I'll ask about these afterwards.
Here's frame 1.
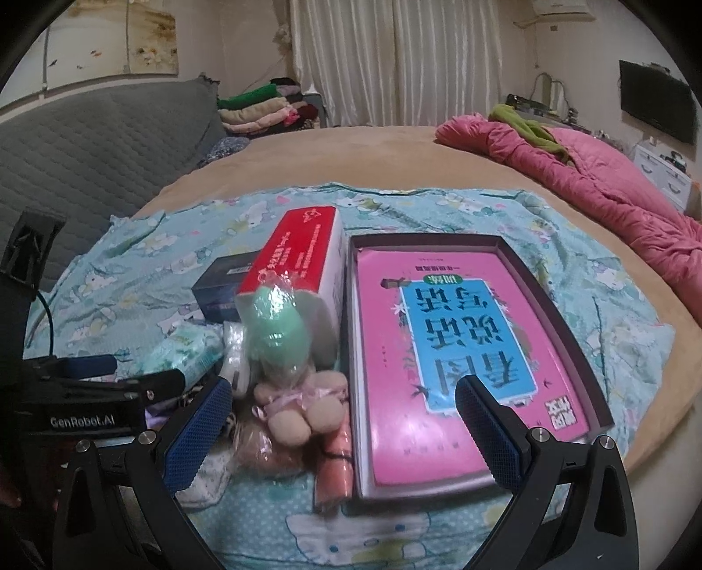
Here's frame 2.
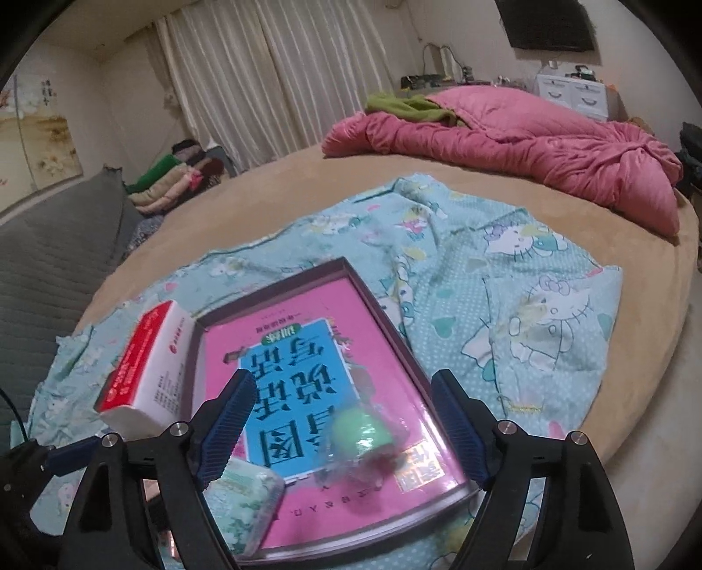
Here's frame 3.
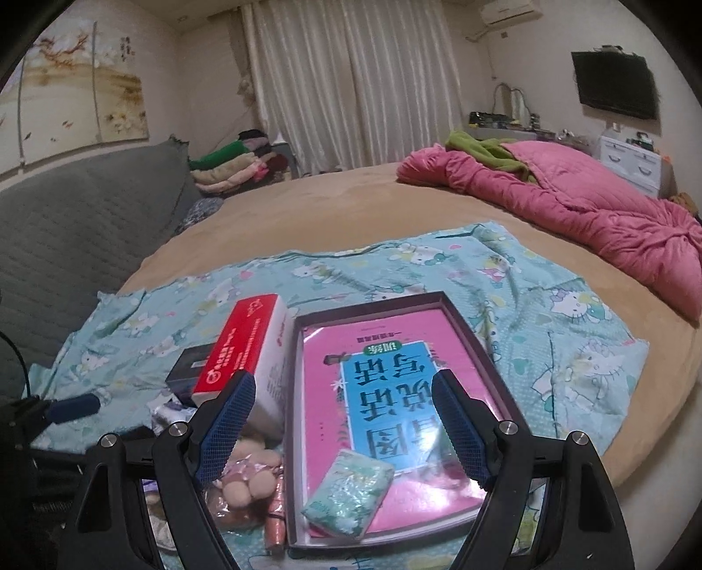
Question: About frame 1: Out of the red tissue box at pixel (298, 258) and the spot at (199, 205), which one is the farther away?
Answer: The spot at (199, 205)

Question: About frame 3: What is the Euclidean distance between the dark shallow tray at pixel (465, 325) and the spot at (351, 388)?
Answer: 163 millimetres

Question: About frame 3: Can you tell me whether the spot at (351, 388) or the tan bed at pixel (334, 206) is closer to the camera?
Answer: The spot at (351, 388)

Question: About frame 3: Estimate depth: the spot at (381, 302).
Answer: 389 millimetres

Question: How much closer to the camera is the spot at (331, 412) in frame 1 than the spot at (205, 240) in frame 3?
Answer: 740 millimetres

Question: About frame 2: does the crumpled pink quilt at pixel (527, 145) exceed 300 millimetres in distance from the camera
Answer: Yes

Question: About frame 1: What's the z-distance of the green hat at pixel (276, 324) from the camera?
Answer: 169 millimetres

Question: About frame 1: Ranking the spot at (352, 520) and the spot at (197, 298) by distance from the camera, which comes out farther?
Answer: The spot at (197, 298)

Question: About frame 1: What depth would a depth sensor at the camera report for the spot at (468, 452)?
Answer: 165 millimetres

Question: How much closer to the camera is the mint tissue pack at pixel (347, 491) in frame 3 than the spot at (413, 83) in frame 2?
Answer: 2077 millimetres

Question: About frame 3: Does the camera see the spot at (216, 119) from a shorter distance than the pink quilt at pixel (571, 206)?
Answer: No

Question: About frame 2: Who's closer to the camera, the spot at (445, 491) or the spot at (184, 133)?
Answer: The spot at (445, 491)

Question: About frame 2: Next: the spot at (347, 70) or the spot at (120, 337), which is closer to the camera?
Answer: The spot at (120, 337)

